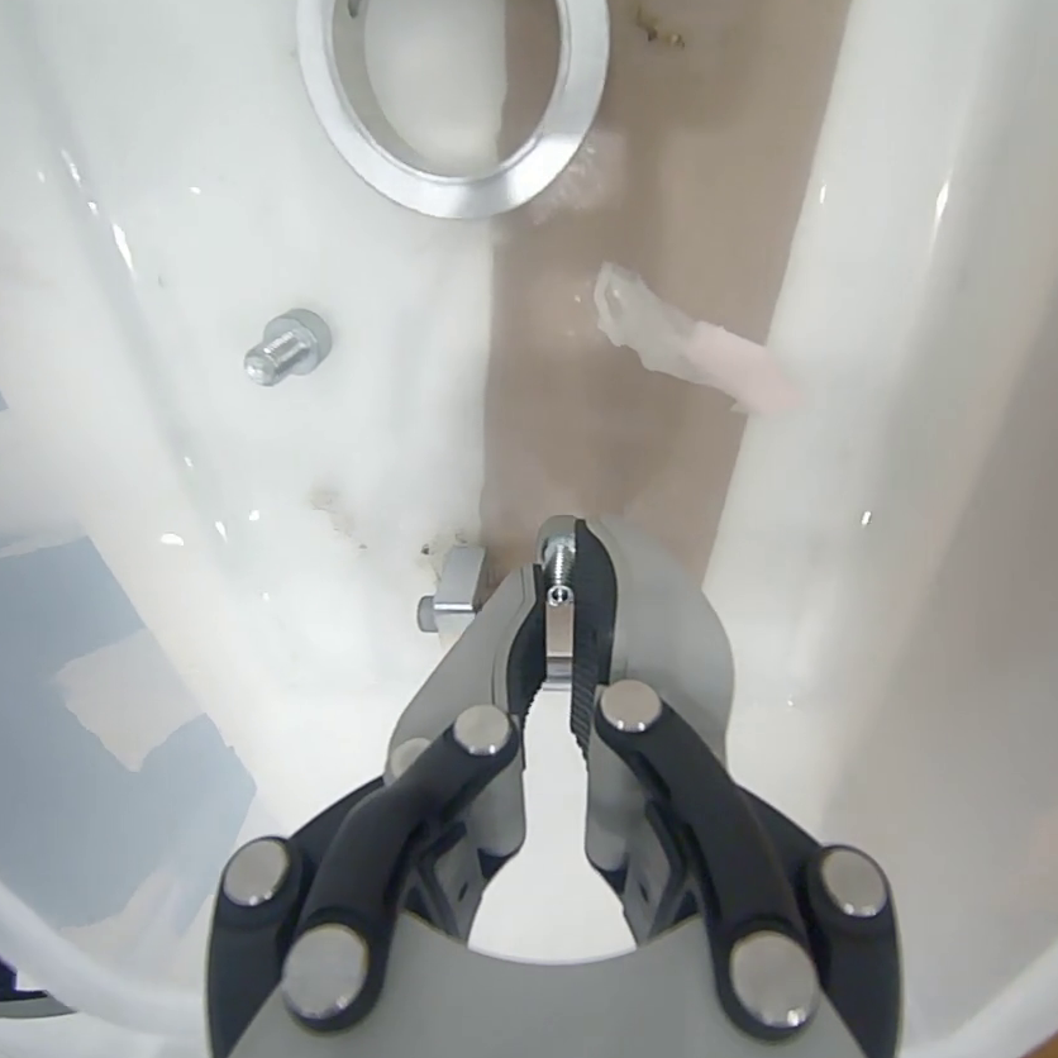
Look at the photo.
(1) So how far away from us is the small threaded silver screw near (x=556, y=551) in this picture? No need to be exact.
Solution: 12 cm.
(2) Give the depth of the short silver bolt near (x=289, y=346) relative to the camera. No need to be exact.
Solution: About 12 cm.
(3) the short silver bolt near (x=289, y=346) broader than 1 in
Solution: No
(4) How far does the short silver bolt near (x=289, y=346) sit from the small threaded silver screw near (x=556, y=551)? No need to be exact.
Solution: 7 cm or so.
